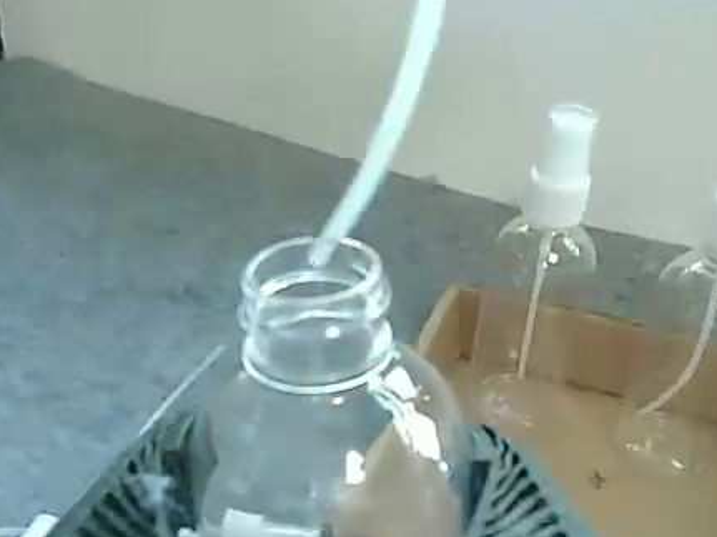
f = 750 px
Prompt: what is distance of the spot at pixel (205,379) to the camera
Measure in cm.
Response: 35.0

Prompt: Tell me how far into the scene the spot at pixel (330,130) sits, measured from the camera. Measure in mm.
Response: 561

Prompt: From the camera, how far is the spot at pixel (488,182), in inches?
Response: 20.0

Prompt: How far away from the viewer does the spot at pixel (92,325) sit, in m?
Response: 0.382

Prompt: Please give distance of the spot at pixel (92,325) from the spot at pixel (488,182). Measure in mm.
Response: 271

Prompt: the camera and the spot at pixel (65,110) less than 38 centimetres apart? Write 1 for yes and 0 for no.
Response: 0

